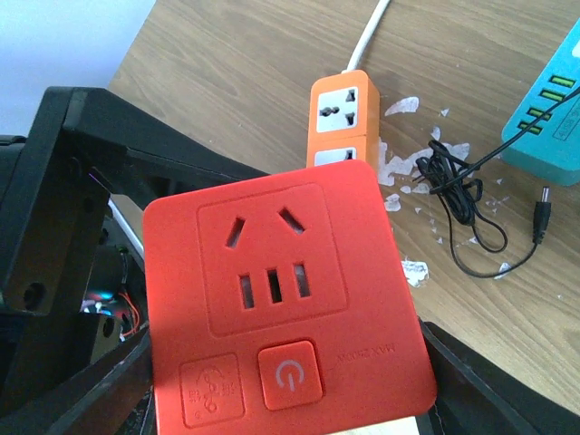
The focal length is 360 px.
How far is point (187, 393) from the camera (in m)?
0.075
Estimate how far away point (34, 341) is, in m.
0.111
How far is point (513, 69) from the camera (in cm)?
24.6
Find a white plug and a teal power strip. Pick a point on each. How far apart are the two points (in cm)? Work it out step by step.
White plug: at (337, 104), depth ≈ 27.8 cm
Teal power strip: at (546, 151), depth ≈ 20.2 cm
Offset across the image ≈ 12.2 cm
Depth offset = 27.8 − 20.2 = 7.6 cm
Distance = √(offset across the image² + depth offset²) = √(12.2² + 7.6²) = 14.4 cm
